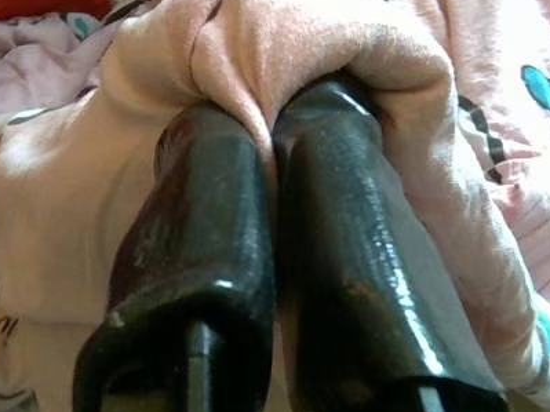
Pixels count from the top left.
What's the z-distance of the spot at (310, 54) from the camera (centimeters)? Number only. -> 8.4
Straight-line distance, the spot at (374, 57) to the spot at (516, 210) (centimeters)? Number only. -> 29.4
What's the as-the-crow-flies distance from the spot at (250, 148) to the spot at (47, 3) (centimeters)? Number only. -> 61.8
